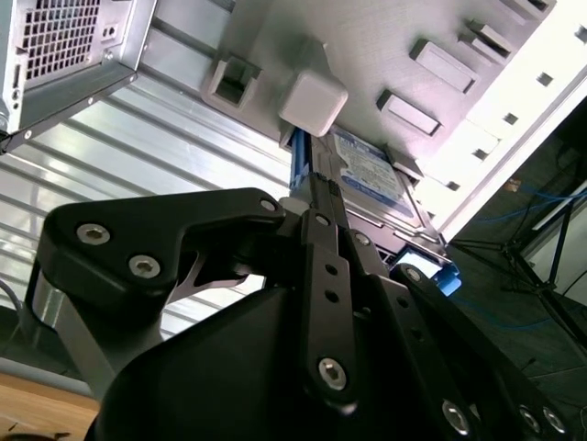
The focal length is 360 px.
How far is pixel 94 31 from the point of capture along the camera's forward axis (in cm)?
23.7

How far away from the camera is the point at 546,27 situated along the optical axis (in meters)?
0.290

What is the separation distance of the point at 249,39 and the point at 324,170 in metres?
0.145

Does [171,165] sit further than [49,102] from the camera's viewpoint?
Yes

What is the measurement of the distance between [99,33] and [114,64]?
0.137 ft

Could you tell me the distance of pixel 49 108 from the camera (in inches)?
8.00

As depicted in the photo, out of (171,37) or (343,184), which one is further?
(171,37)

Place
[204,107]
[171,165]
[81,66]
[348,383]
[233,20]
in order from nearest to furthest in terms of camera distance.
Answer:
[348,383]
[81,66]
[233,20]
[204,107]
[171,165]

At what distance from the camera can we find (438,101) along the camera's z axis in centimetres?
31.6

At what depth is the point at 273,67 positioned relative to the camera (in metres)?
0.306

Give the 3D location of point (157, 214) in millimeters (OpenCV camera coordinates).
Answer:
(-33, -1, 88)

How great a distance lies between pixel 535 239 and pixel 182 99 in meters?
1.358

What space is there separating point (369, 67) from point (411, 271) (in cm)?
23.4

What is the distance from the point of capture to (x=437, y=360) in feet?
0.255

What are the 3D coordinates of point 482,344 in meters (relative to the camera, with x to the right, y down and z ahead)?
(0.052, 0.034, 0.098)

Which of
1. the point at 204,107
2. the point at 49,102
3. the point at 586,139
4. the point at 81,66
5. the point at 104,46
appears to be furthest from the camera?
the point at 586,139

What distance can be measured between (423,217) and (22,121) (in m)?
0.245

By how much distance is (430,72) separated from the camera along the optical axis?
0.994 feet

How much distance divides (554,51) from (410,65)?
12.0 cm

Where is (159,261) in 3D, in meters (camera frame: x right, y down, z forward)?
(-0.028, 0.009, 0.076)

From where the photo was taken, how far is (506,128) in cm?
33.6

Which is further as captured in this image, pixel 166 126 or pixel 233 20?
pixel 166 126

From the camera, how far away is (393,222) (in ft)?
0.716
